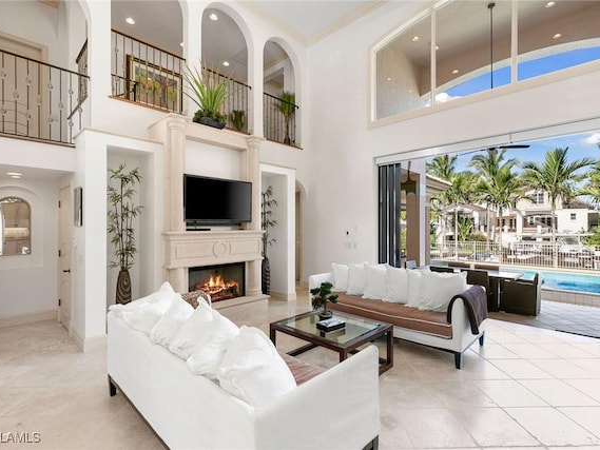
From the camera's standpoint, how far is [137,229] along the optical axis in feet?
15.1

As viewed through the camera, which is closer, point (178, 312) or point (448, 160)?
point (178, 312)

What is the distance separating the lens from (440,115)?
5096 millimetres

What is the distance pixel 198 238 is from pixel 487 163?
10.6 metres

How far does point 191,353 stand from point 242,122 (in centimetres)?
563

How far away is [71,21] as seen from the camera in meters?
5.10

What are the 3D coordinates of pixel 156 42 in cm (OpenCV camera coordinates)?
(-321, -409, 698)

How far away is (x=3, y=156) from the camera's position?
3.59 meters

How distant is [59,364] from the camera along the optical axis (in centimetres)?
321

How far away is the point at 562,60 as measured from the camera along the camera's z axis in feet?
13.3

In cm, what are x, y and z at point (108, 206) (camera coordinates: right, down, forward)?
(-267, -26, 436)

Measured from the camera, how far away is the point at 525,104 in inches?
167

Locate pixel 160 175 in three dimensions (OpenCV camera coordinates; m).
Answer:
(-1.94, -0.69, 4.34)

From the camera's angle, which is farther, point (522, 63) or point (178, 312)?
point (522, 63)

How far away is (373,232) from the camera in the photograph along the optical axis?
6.00m

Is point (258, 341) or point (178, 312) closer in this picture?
point (258, 341)

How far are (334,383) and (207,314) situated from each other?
0.85m

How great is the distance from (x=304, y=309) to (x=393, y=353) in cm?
216

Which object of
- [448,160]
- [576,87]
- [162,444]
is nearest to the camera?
[162,444]

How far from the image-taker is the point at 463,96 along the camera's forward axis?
4.86 metres

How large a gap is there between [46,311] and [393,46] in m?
7.45

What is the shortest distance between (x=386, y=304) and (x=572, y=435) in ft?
6.48

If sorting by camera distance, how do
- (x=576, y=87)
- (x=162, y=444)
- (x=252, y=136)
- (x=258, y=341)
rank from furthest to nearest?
(x=252, y=136) > (x=576, y=87) > (x=162, y=444) > (x=258, y=341)
